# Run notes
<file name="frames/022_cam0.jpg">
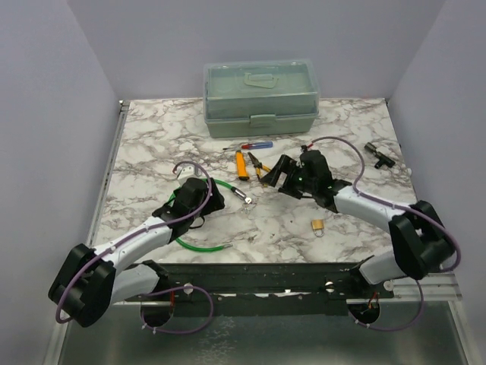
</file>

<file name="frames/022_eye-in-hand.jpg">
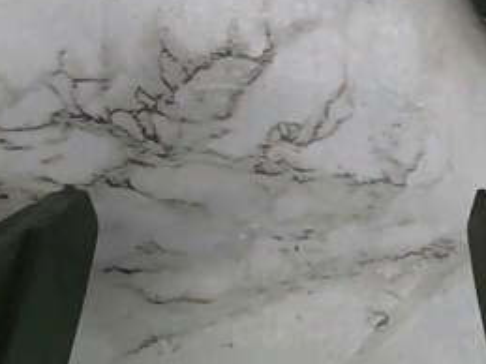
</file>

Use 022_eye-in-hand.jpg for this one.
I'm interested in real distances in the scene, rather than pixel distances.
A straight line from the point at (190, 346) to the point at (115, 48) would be 8.1 centimetres long.
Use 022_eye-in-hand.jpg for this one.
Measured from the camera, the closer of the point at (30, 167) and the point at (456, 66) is the point at (30, 167).
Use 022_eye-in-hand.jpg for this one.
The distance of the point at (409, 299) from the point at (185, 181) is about 7.8 centimetres.
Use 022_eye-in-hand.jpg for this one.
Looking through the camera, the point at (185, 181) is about 19.5 centimetres away.
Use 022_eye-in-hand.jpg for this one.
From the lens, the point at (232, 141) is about 19.7 centimetres away.
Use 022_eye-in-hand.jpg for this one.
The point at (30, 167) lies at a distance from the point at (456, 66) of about 12.3 centimetres.
